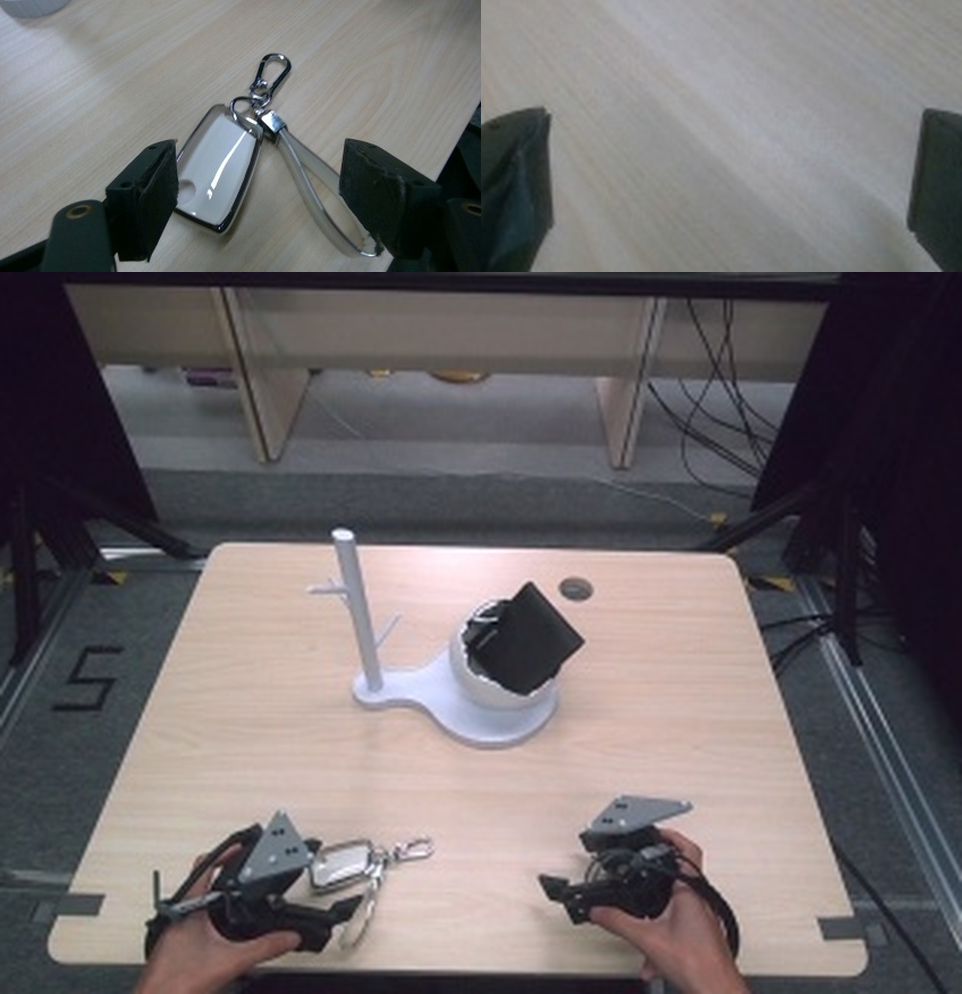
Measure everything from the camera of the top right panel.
<question>How much distance separates the camera from pixel x=941, y=29 (millimetres)? Roughly is fine.</question>
<answer>141 millimetres</answer>
<question>What's the depth of pixel x=643, y=11 in this frame (millimetres)? Roughly is fine.</question>
<answer>150 millimetres</answer>
<question>What's the camera's distance to pixel x=612, y=191 (millimetres)? Roughly is fine.</question>
<answer>132 millimetres</answer>
<question>Does the gap between the lens and pixel x=561, y=101 exceed 200 millimetres?</question>
<answer>nope</answer>
